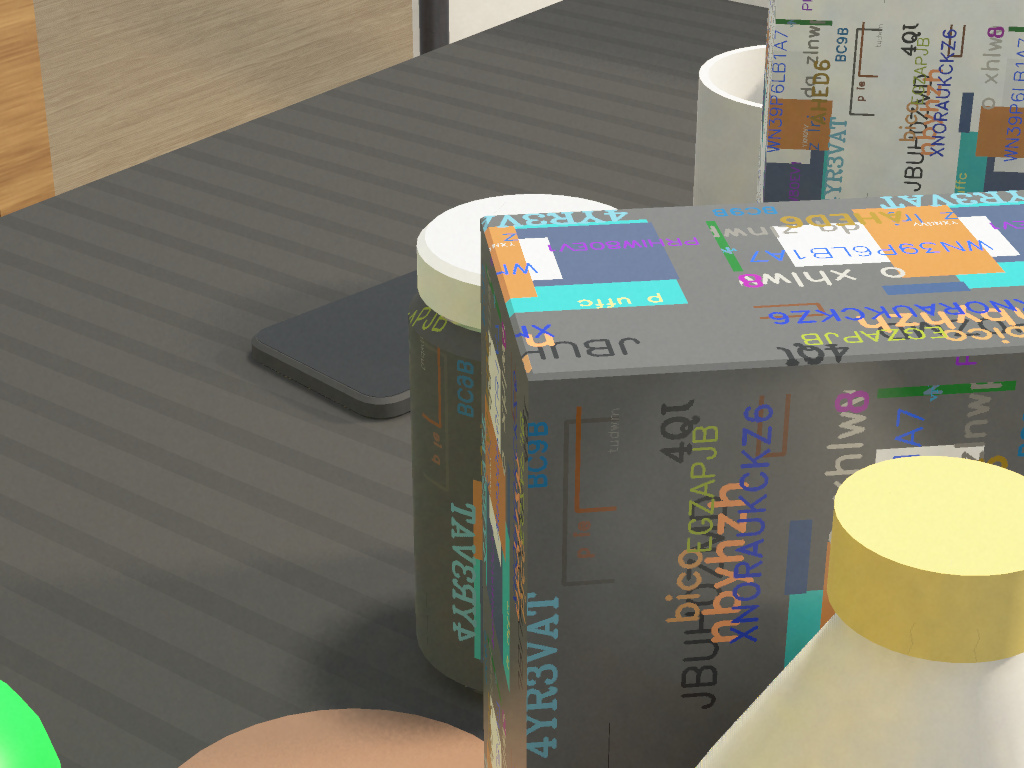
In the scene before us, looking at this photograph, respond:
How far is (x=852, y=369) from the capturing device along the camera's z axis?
0.292 m

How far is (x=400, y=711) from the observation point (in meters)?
0.499

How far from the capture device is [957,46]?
0.436 m

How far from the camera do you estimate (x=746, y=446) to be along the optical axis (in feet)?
0.971

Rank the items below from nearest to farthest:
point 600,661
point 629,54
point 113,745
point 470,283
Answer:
point 600,661, point 470,283, point 113,745, point 629,54

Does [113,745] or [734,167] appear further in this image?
[734,167]

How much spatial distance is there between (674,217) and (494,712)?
10.0 centimetres

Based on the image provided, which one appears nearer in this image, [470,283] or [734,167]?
[470,283]

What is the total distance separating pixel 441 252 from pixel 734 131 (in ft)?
0.704

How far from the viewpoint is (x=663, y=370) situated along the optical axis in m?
0.289

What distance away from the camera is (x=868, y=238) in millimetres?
332

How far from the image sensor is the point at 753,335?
29.8 cm

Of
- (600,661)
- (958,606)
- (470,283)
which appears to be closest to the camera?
(958,606)

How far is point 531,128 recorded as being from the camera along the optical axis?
2.916 feet

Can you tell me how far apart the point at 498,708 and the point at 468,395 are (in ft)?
0.379

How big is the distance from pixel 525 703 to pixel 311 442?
320mm

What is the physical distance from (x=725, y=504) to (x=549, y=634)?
0.035m

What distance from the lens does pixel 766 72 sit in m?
0.494

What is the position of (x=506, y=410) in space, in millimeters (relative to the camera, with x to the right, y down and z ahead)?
(-1, 4, 318)

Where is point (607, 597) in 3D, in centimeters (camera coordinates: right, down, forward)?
(1.5, 3.3, 30.5)

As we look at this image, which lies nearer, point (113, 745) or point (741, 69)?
point (113, 745)

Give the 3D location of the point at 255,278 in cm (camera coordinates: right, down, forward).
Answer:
(-9.7, -4.0, 74.0)
